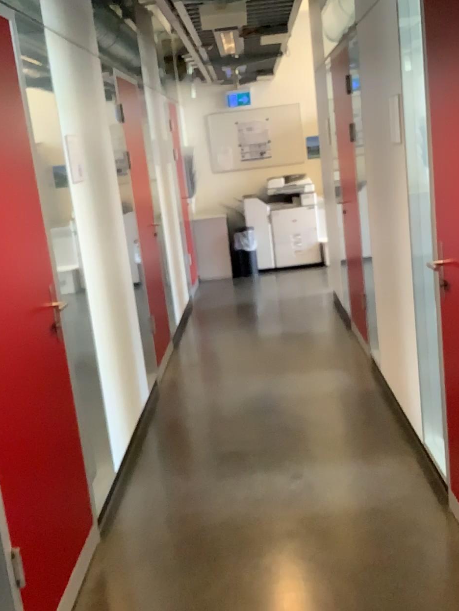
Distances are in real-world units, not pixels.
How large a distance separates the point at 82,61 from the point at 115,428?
188cm

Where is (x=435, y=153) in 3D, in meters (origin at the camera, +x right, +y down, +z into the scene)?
(0.71, -0.52, 2.73)

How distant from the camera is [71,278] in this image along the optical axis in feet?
11.9

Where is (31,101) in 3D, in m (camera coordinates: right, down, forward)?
(-0.79, -0.81, 3.17)

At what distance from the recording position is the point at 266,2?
427 cm

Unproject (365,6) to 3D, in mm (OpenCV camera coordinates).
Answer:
(692, -1523, 4053)

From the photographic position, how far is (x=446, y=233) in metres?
2.76

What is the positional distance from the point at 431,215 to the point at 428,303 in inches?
22.2

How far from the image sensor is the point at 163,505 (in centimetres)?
362

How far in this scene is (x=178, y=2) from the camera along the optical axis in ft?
12.6

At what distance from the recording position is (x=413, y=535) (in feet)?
10.1

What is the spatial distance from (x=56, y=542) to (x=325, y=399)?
2339 millimetres

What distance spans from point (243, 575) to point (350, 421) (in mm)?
1641

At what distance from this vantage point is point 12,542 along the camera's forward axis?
2.31 metres

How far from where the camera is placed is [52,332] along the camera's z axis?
302 cm

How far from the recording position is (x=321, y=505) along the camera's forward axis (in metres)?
3.43
